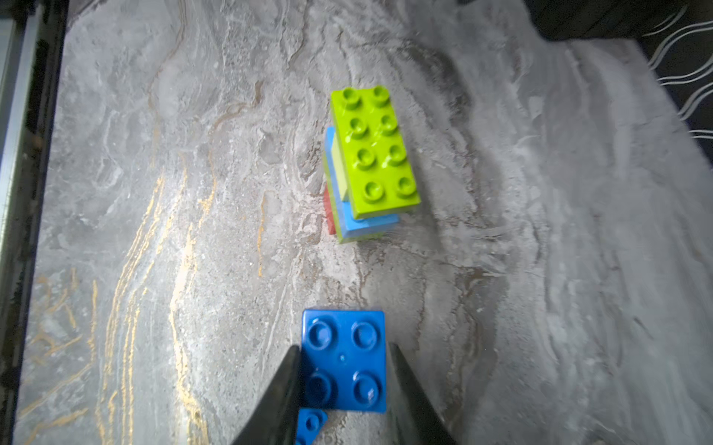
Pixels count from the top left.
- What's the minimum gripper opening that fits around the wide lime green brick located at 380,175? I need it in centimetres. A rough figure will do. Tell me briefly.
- It measures about 3 cm.
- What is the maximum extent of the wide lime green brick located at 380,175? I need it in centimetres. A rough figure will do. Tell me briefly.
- I make the wide lime green brick located at 380,175 about 6 cm.
